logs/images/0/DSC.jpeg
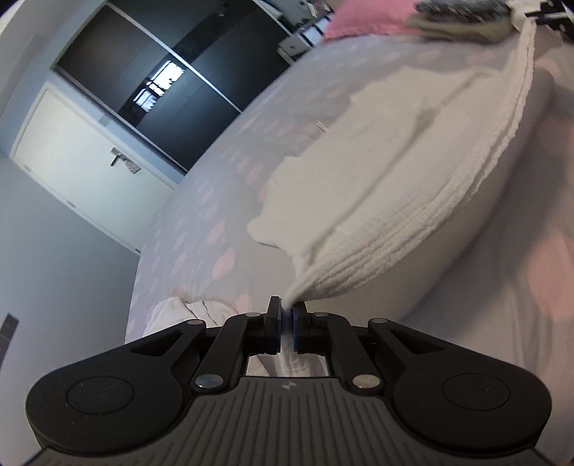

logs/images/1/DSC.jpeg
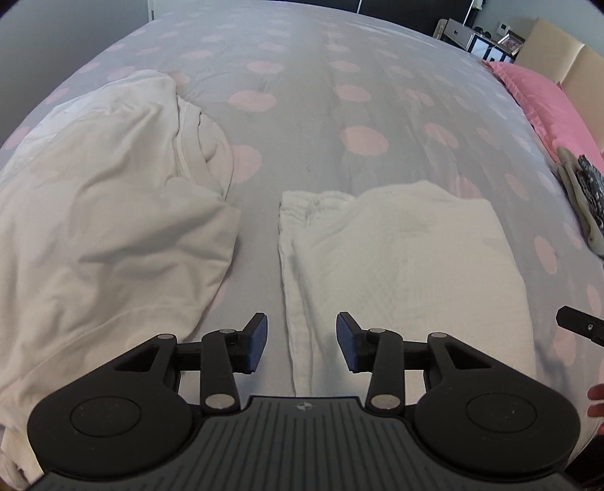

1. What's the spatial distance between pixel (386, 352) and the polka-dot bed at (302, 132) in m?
~0.34 metres.
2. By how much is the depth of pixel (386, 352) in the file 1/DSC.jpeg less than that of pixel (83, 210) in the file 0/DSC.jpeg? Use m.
2.08 metres.
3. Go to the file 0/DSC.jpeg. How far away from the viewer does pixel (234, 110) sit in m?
~2.31 metres.
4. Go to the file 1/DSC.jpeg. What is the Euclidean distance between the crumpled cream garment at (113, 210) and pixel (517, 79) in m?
~1.44 metres.
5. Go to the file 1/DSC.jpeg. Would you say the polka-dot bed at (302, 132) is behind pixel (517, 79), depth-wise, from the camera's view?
No.
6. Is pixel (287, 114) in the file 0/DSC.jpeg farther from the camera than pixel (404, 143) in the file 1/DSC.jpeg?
Yes.
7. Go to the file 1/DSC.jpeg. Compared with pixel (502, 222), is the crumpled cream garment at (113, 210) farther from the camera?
No.
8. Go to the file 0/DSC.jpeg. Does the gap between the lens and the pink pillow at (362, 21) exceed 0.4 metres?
Yes.
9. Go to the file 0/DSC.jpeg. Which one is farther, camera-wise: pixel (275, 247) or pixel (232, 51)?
Pixel (232, 51).
